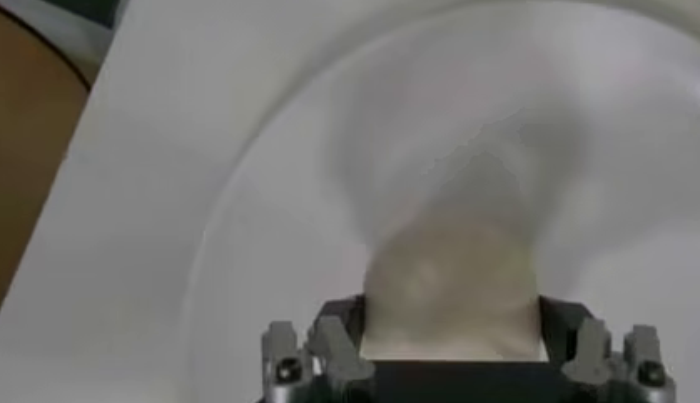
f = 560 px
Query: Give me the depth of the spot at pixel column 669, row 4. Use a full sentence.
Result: From where the picture was taken, the spot at pixel column 669, row 4 is about 0.252 m away.
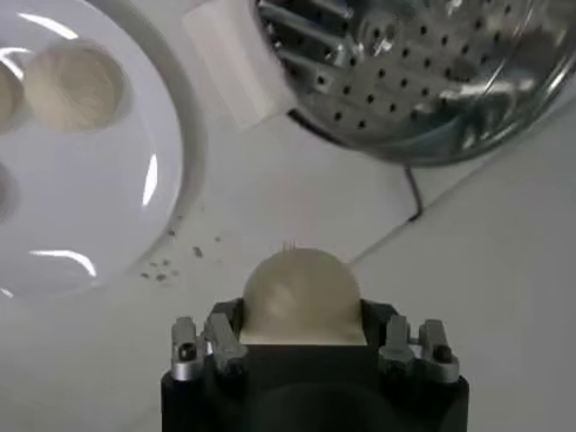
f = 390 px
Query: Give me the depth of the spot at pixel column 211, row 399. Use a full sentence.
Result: From where the picture was taken, the spot at pixel column 211, row 399 is about 0.135 m away.
